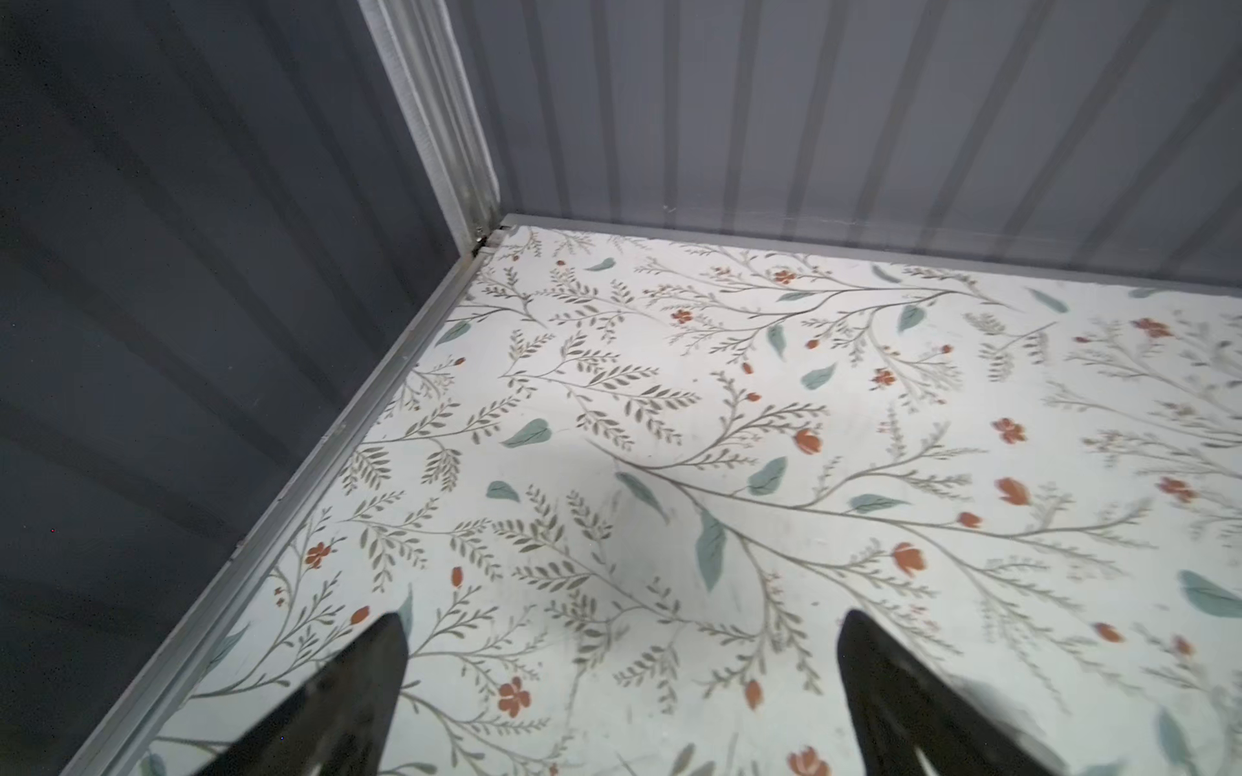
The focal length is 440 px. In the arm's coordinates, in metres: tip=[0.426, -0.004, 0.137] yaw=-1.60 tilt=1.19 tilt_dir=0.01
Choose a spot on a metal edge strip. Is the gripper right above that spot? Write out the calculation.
Metal edge strip: pixel (149, 701)
Spot straight below the gripper: (645, 718)
Gap right in the image ≈ -0.266 m
Gap up in the image ≈ 0.013 m
Image right, in the arm's axes = (cos(yaw), sin(yaw)) = (cos(-1.60), sin(-1.60)) = (-0.029, -1.000)
Image up, in the arm's axes = (-sin(yaw), cos(yaw)) = (1.000, -0.029)
Move = gap right · image right + gap up · image up = -0.266 · (-0.029, -1.000) + 0.013 · (1.000, -0.029) = (0.021, 0.266) m
Goal = tip + move = (0.426, -0.004) + (0.021, 0.266) = (0.447, 0.262) m
Length of the move = √(0.021² + 0.266²) = 0.267 m
Lined up (within 0.02 m)? 0.267 ≥ 0.02, so no
